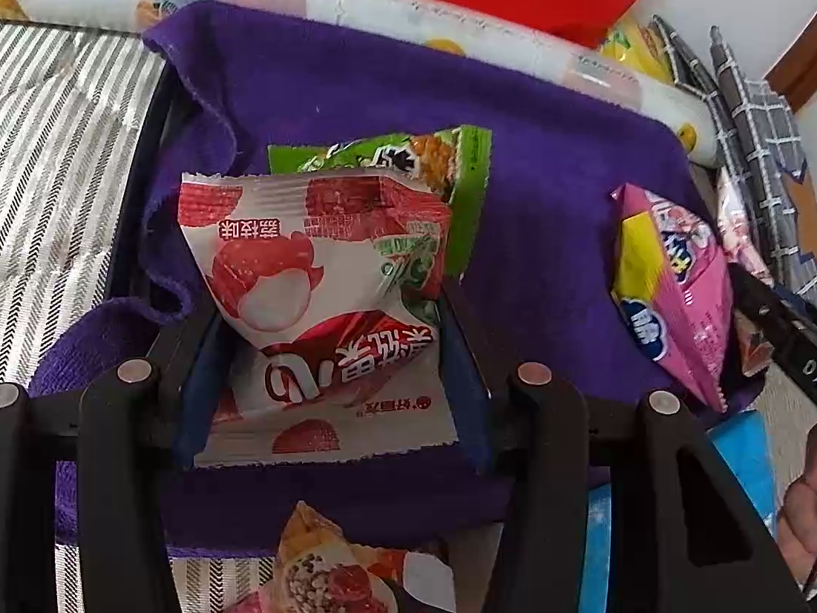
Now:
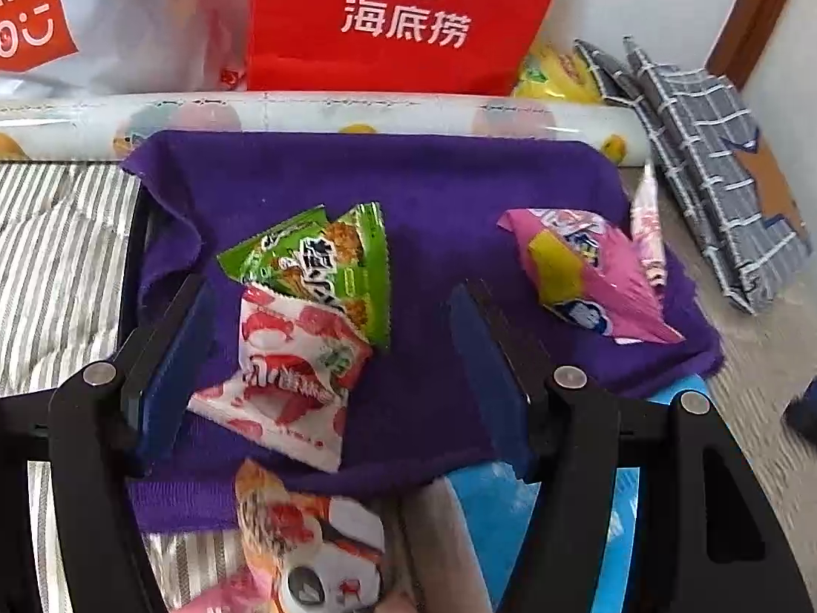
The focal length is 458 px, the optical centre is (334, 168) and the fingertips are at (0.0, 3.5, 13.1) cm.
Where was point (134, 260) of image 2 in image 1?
[144, 164]
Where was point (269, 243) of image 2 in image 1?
[335, 149]
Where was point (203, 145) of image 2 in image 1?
[256, 27]
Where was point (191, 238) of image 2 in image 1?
[225, 142]
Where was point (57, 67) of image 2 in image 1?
out of view
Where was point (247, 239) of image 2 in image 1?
[300, 147]
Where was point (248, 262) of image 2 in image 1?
[302, 169]
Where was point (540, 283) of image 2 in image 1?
[620, 267]
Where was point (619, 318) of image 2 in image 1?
[674, 344]
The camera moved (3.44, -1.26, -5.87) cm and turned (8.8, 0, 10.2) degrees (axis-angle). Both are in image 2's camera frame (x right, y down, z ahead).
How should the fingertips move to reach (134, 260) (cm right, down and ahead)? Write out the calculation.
Same point in image 1: (144, 164)
Lens distortion: too large to triangulate
Depth by eye ≈ 20.3 cm
Right of the camera ≈ -9.7 cm
Down from the camera ≈ 4.5 cm
Offset = (right, down, depth) - fingertips = (-9.7, 4.5, 20.3) - (0.0, 3.5, 13.1) = (-9.7, 1.0, 7.2) cm
If I closed now, would that point be between the fingertips? no
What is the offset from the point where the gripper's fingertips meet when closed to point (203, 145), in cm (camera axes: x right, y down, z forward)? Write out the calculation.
Same point in image 1: (256, 27)
Lens distortion: small
With the camera's turn undone = (256, 27) rotated by (-8.8, 0, -10.2) degrees = (242, 116)
Parallax in x = 242 - 203 = 39 px
Pixels from centre = 242 - 334 = -92 px
Depth = (focal length · move right - pixels from centre · move ahead) / parallax = (458 · 3.44 - (-92) · (-5.87)) / 39 = (1575.52 - 540.04) / 39 = 1035.48 / 39 = 26.6 cm
Right of the camera ≈ -7.9 cm
Down from the camera ≈ -1.3 cm
Offset = (right, down, depth) - fingertips = (-7.9, -1.3, 26.6) - (0.0, 3.5, 13.1) = (-7.9, -4.8, 13.5) cm
If I closed now, would that point be between the fingertips? no
